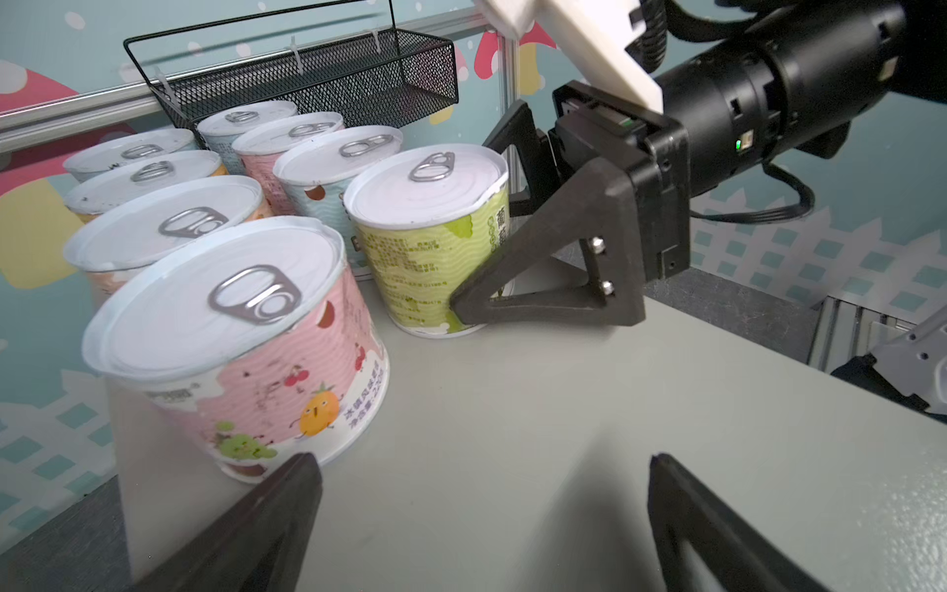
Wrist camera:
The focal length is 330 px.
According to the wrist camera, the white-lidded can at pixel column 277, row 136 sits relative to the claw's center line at 71 millimetres up.
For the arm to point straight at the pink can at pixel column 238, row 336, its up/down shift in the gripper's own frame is 34 millimetres up.
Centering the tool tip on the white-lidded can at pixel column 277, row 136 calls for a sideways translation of 138 millimetres left.
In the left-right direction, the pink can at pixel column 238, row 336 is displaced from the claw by 67 millimetres left.
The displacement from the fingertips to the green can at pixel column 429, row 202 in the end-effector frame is 19 millimetres left, 55 millimetres up and 75 millimetres forward.
